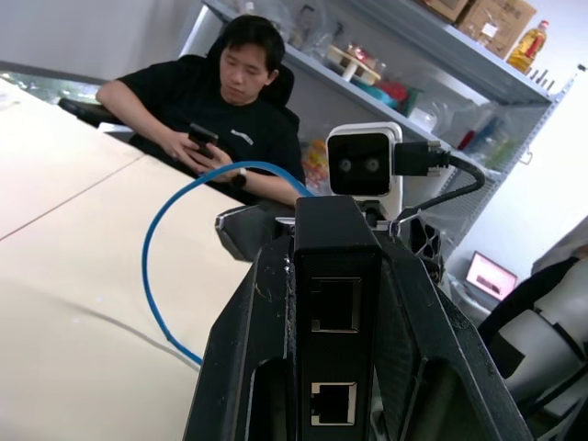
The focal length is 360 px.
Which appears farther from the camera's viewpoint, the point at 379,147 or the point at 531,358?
the point at 531,358

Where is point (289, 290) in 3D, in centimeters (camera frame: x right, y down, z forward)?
(-0.1, 1.3, 7.0)

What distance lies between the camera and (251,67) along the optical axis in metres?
1.059

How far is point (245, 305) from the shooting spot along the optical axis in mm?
68

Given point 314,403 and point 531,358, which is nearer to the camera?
point 314,403

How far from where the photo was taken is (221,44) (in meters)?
1.079

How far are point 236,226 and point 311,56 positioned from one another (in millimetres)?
1544

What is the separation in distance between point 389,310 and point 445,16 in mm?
1567

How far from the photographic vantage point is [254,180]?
100.7cm

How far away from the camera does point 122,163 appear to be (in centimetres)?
60.2

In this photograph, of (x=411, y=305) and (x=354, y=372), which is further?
(x=354, y=372)

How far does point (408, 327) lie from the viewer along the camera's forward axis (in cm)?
6.1

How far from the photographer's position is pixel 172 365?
0.296 m

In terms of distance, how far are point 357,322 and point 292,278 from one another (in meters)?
0.021

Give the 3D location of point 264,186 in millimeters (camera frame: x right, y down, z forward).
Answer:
(-83, -102, 1012)

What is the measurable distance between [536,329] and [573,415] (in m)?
0.067

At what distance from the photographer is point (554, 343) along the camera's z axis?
0.995ft

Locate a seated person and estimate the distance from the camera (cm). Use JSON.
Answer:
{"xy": [225, 101], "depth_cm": 109.1}
